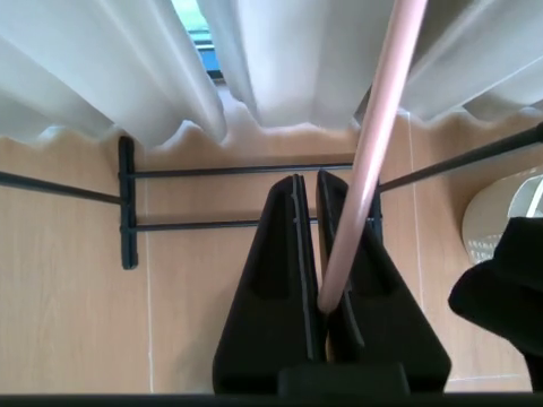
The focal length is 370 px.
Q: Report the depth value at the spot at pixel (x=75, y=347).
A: It's about 1117mm away.
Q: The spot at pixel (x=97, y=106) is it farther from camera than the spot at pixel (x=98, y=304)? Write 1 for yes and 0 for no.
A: 0
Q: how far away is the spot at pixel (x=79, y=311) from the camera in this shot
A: That's 1126mm.
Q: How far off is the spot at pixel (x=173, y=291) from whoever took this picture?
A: I'd estimate 1133mm.
